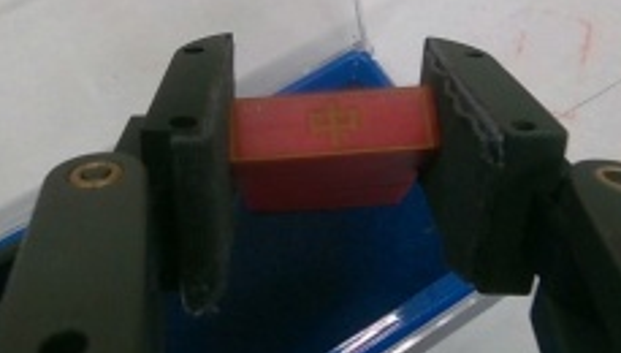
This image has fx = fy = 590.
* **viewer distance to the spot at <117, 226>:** 67 mm
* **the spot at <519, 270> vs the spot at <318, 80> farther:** The spot at <318, 80>
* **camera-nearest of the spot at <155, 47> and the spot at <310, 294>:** The spot at <310, 294>
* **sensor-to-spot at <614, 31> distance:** 218 mm
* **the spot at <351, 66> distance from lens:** 190 mm
